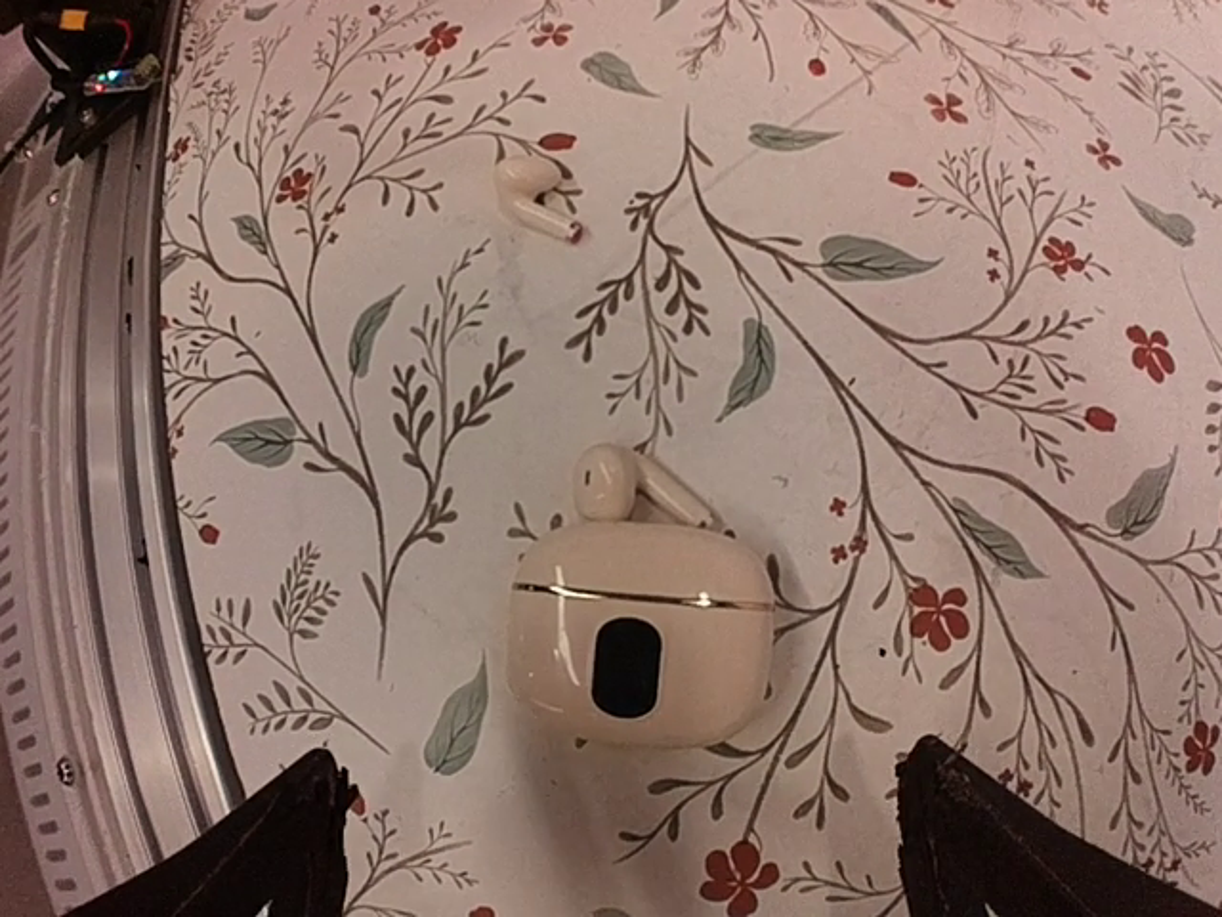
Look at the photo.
How wide is the charging case located at column 638, row 619, so I know how far to open the claw (centimeters)? Leave out the unit.
5
Which one is closer to the lens, the white stemmed earbud located at column 524, row 180 or the charging case located at column 638, row 619, in this image?
charging case
